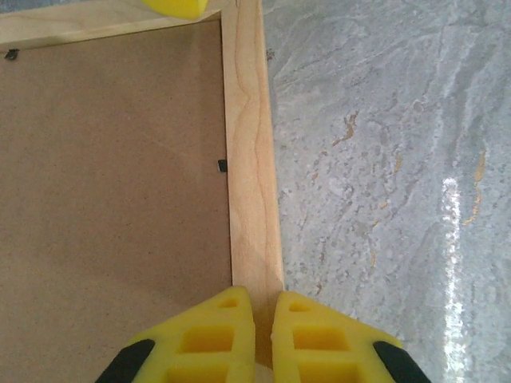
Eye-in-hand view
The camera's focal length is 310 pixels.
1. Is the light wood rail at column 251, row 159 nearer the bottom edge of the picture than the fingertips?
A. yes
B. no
B. no
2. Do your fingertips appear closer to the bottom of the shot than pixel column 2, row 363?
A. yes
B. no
B. no
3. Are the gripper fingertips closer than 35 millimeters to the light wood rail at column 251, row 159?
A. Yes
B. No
B. No
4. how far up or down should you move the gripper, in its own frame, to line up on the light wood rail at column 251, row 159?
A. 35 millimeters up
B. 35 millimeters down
A. 35 millimeters up
